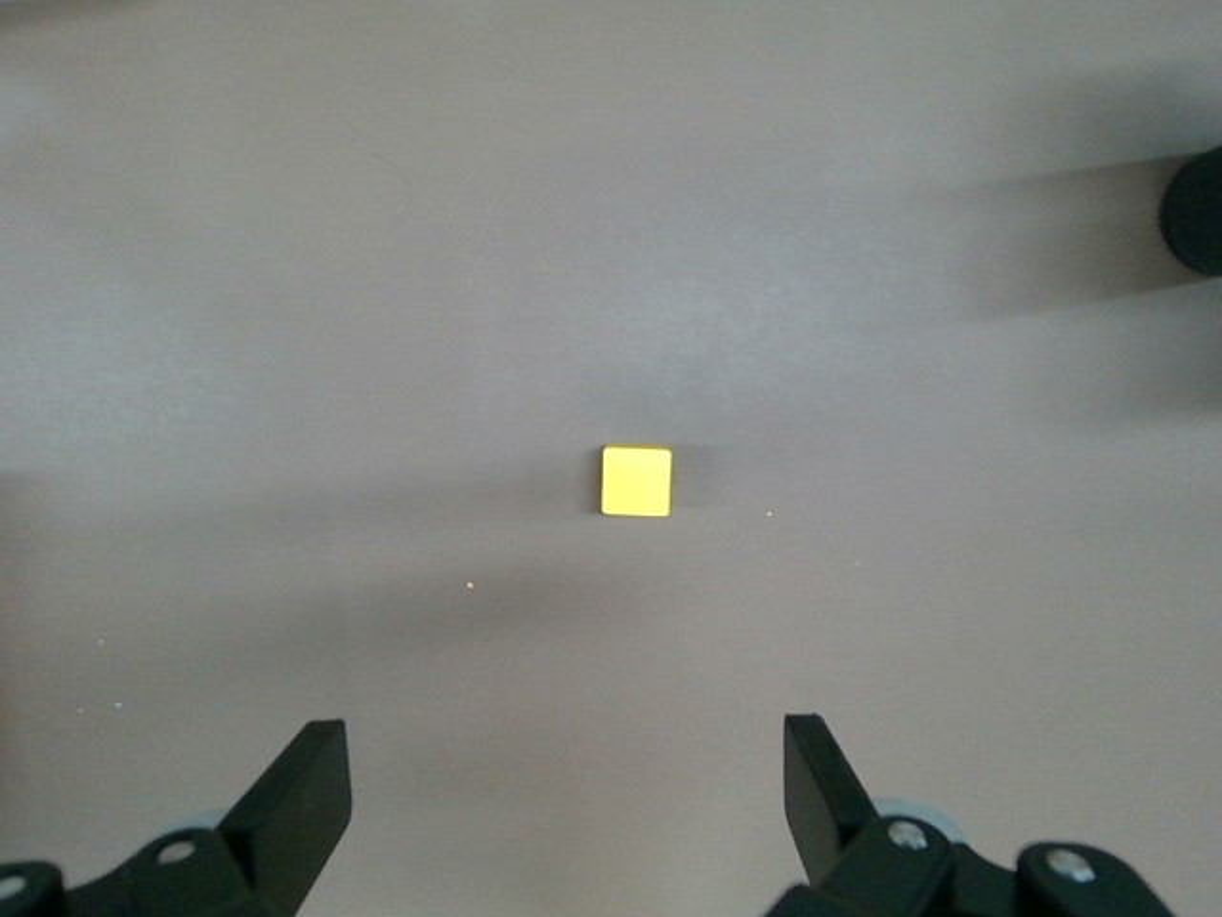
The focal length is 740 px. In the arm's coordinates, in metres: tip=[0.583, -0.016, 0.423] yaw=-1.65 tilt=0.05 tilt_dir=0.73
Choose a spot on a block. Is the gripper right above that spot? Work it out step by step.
Block: pixel (636, 482)
Where the gripper would land: (614, 500)
Error right in the image ≈ 0.016 m
Error up in the image ≈ 0.013 m
Image right, in the arm's axes = (cos(yaw), sin(yaw)) = (cos(-1.65), sin(-1.65)) = (-0.079, -0.997)
Image up, in the arm's axes = (-sin(yaw), cos(yaw)) = (0.997, -0.079)
Move = error right · image right + error up · image up = 0.016 · (-0.079, -0.997) + 0.013 · (0.997, -0.079) = (0.012, -0.017) m
Target = tip + move = (0.583, -0.016) + (0.012, -0.017) = (0.595, -0.033) m
Length of the move = √(0.012² + (-0.017)²) = 0.021 m
Lined up (within 0.02 m)? 0.021 ≥ 0.02, so no
